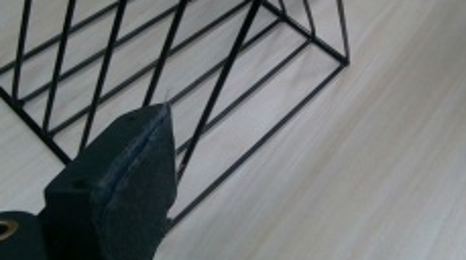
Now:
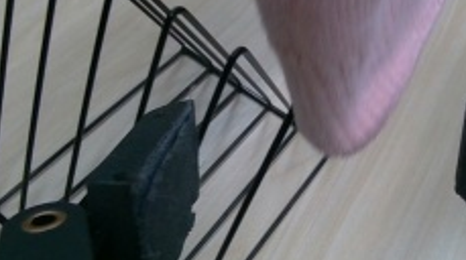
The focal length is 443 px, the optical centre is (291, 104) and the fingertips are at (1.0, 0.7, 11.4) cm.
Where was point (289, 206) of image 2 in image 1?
[297, 109]
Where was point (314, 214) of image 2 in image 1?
[322, 119]
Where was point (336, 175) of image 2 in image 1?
[350, 86]
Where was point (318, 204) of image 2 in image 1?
[328, 110]
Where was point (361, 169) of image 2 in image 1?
[376, 83]
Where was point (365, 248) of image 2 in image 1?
[373, 159]
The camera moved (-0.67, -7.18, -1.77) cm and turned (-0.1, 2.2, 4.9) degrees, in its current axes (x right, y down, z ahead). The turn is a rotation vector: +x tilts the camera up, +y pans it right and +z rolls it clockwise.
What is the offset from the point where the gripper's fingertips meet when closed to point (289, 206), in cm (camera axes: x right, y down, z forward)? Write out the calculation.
Match in image 1: (297, 109)
Lens distortion: small
With the camera's turn undone = (297, 109) rotated by (0.1, -2.2, -4.9) degrees = (280, 108)
Parallax in y = 108 - 206 = -98 px
Pixels from centre = 108 - 104 = 4 px
Depth = (focal length * move down - pixels from centre * move ahead) / parallax = (443 * (-7.18) - 4 * (-1.77)) / (-98) = (-3180.74 - (-7.08)) / (-98) = -3173.66 / (-98) = 32.4 cm
Right of the camera = (x - centre x) * depth / focal length = (289 - 291) * 32.4 / 443 = -0.1 cm
Down from the camera = (y - centre y) * depth / focal length = (206 - 104) * 32.4 / 443 = 7.5 cm
From the fingertips = (right, down, depth) - fingertips = (-0.1, 7.5, 32.4) - (1.0, 0.7, 11.4) = (-1.1, 6.8, 21.0) cm
If I closed now, would that point be between the fingertips? no
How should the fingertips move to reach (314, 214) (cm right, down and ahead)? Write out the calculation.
Match in image 1: (322, 119)
Lens distortion: small
With the camera's turn undone = (322, 119) rotated by (0.1, -2.2, -4.9) degrees = (306, 116)
Parallax in y = 116 - 214 = -98 px
Pixels from centre = 116 - 104 = 12 px
Depth = (focal length * move down - pixels from centre * move ahead) / parallax = (443 * (-7.18) - 12 * (-1.77)) / (-98) = (-3180.74 - (-21.24)) / (-98) = -3159.5 / (-98) = 32.2 cm
Right of the camera = (x - centre x) * depth / focal length = (314 - 291) * 32.2 / 443 = 1.7 cm
Down from the camera = (y - centre y) * depth / focal length = (214 - 104) * 32.2 / 443 = 8.0 cm
From the fingertips = (right, down, depth) - fingertips = (1.7, 8.0, 32.2) - (1.0, 0.7, 11.4) = (0.7, 7.3, 20.8) cm
If I closed now, would that point be between the fingertips? no
